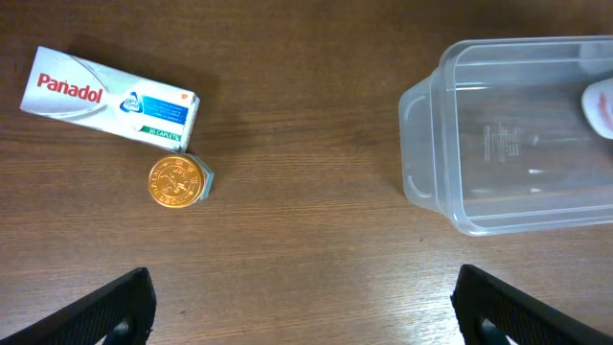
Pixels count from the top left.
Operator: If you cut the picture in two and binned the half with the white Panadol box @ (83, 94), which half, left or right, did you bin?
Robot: left
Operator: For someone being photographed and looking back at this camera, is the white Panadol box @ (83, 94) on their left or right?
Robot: right
